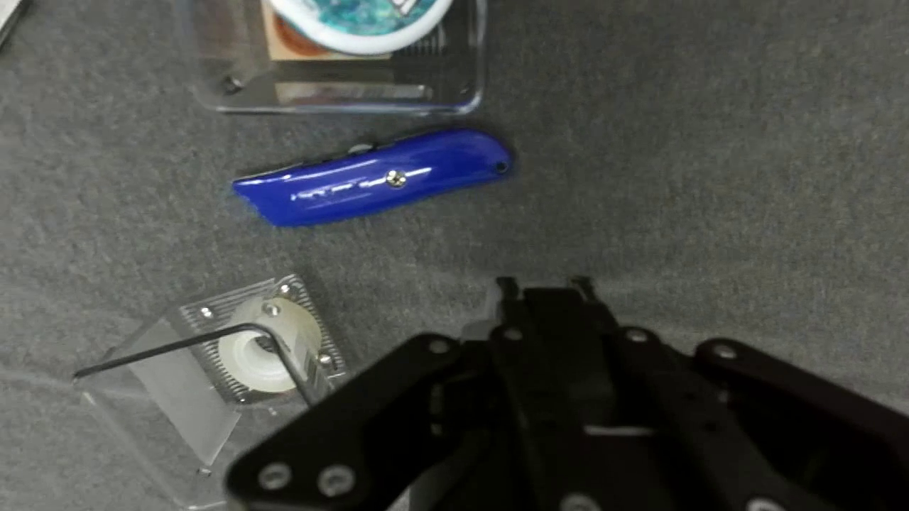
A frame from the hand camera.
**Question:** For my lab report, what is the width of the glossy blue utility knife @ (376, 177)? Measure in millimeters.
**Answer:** 31

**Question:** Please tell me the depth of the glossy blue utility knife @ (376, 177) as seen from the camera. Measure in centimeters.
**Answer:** 25.9

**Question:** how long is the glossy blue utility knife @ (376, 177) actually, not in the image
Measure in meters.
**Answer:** 0.133

